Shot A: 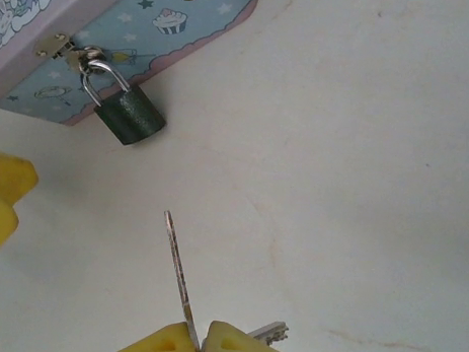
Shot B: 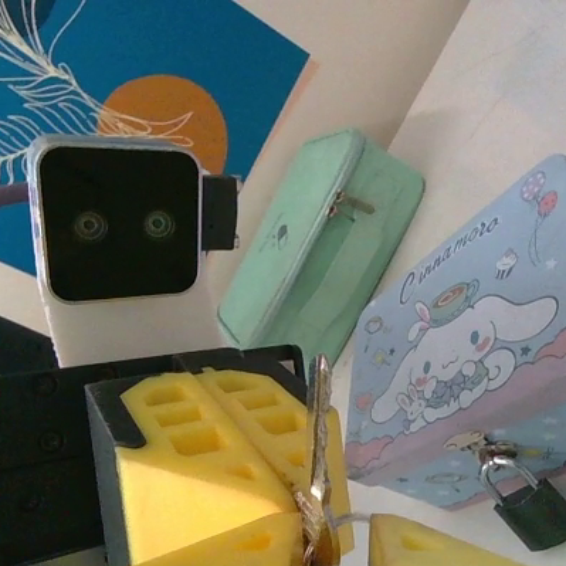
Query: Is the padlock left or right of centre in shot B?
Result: Right.
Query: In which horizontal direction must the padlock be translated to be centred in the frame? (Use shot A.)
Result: Right.
